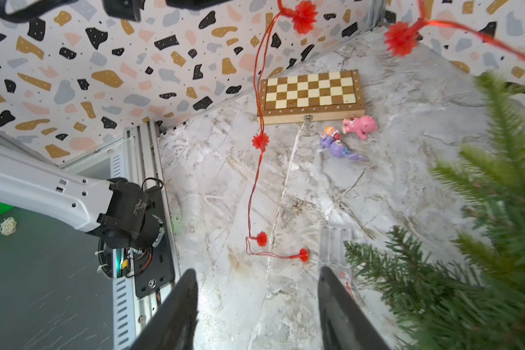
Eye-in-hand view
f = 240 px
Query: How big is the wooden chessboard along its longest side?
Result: 23.0 cm.
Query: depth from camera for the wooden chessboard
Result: 57.6 cm.
